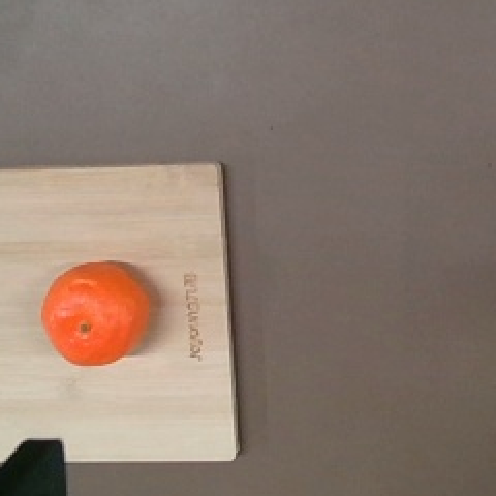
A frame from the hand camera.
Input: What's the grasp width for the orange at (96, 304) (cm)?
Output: The orange at (96, 304): about 7.3 cm.
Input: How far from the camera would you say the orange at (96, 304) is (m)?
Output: About 0.568 m from the camera.
